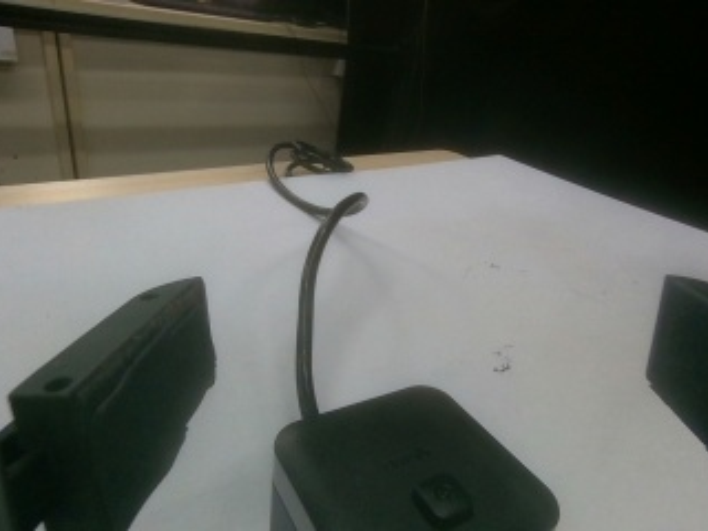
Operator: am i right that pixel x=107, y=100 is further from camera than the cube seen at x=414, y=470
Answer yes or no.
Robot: yes
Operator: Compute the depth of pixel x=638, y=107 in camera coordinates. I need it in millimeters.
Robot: 849 millimeters
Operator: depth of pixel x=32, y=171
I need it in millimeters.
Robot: 1331 millimeters
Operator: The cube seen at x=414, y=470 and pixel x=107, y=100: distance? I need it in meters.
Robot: 1.52 meters
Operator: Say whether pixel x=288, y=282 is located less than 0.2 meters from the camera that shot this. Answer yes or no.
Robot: no
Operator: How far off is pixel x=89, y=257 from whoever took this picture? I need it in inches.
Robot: 12 inches
